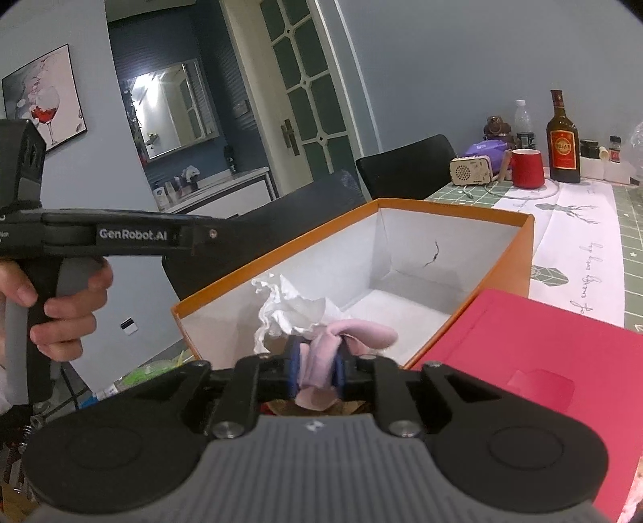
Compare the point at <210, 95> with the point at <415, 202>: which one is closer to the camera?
point at <415, 202>
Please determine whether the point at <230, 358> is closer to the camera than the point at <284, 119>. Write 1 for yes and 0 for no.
1
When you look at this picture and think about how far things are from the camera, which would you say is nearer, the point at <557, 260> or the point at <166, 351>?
point at <557, 260>
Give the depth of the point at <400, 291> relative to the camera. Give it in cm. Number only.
39.4
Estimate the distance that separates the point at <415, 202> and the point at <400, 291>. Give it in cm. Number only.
12.0
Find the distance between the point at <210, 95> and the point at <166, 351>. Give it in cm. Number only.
198.0
